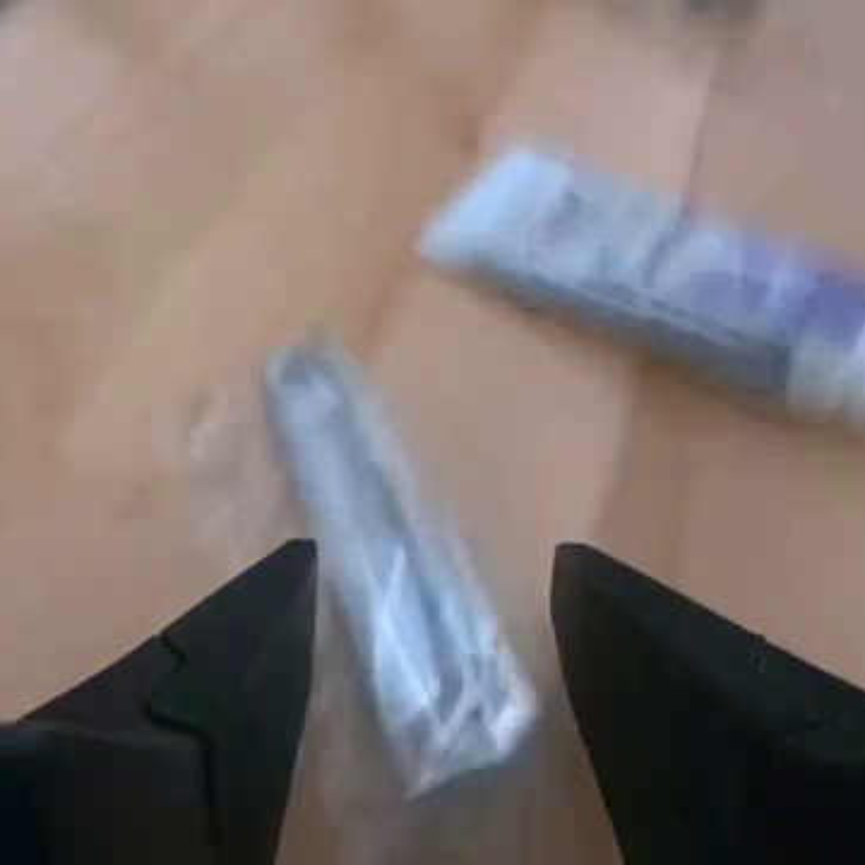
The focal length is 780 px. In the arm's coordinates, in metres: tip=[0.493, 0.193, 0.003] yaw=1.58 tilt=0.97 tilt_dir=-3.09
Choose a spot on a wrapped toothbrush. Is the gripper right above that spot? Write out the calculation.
Wrapped toothbrush: pixel (388, 573)
Where the gripper would land: (449, 577)
Offset right in the picture: about -0.008 m
Offset up in the picture: about 0.001 m
Picture right, in the arm's axes = (cos(yaw), sin(yaw)) = (cos(1.58), sin(1.58)) = (-0.009, 1.000)
Picture up, in the arm's axes = (-sin(yaw), cos(yaw)) = (-1.000, -0.009)
Move = offset right * picture right + offset up * picture up = -0.008 * (-0.009, 1.000) + 0.001 * (-1.000, -0.009) = (-0.001, -0.008) m
Target = tip + move = (0.493, 0.193) + (-0.001, -0.008) = (0.492, 0.185) m
Distance to move = sqrt((-0.001)^2 + (-0.008)^2) = 0.008 m
Lined up (within 0.02 m)? 0.008 < 0.02, so yes
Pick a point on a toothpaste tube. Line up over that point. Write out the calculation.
Toothpaste tube: pixel (719, 303)
Where the gripper would land: (449, 577)
Offset right in the picture: about 0.048 m
Offset up in the picture: about 0.046 m
Picture right, in the arm's axes = (cos(yaw), sin(yaw)) = (cos(1.58), sin(1.58)) = (-0.009, 1.000)
Picture up, in the arm's axes = (-sin(yaw), cos(yaw)) = (-1.000, -0.009)
Move = offset right * picture right + offset up * picture up = 0.048 * (-0.009, 1.000) + 0.046 * (-1.000, -0.009) = (-0.046, 0.048) m
Target = tip + move = (0.493, 0.193) + (-0.046, 0.048) = (0.447, 0.241) m
Distance to move = sqrt((-0.046)^2 + 0.048^2) = 0.066 m
Lined up already (within 0.02 m)? 0.066 >= 0.02, so no
